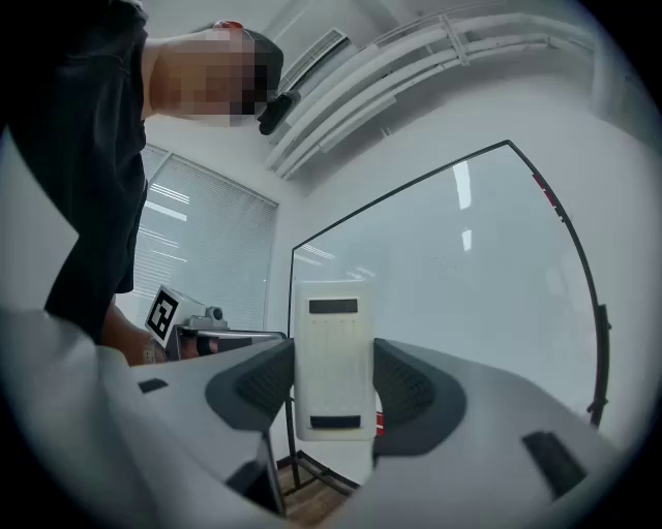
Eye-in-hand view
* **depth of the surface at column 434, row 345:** 36.1 centimeters
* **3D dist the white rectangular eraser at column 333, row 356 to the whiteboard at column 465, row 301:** 43.2 centimeters
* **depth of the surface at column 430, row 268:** 42.7 centimeters
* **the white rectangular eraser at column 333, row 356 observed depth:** 10.1 centimeters
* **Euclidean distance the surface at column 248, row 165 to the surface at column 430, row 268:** 167.8 centimeters
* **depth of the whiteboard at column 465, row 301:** 33.8 centimeters
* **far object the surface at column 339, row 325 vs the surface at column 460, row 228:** the surface at column 460, row 228
